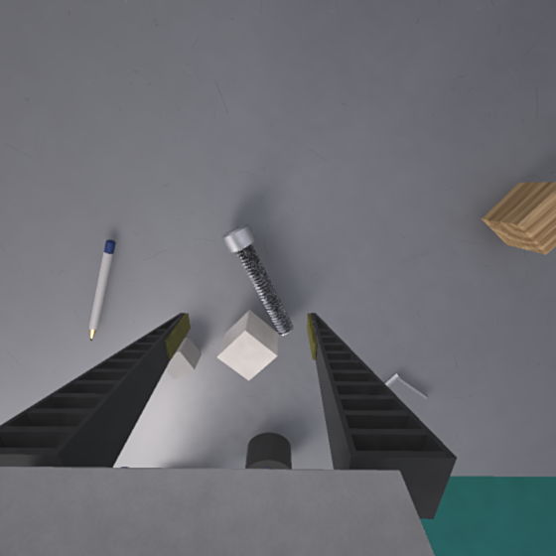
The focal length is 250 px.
[request] How much distance lies between the cap at [268, 452] and the cube at [248, 346], point to point? (Unit: cm)
[reply] 14.8 centimetres
[request] I'd like the distance from the camera to the pen at [101, 286]. (Unit: cm)
[reply] 22.0 centimetres
[request] Tell which is farther away: the cap at [268, 452] or the bolt at [258, 275].
[reply] the cap
[request] How far into the scene is the cube at [248, 346], counting from the camera? (Unit: cm)
[reply] 20.8 centimetres
[request] Could you check which is nearer to the camera, the point at [97, 225] or the hex key at [405, 383]?
[reply] the point at [97, 225]
[request] Any idea how far the hex key at [405, 383] is from the pen at [101, 286]? (Unit: cm)
[reply] 31.2 centimetres
[request] Between the point at [429, 250] and the bolt at [258, 275], how far is it? (Unit: cm)
[reply] 15.1 centimetres
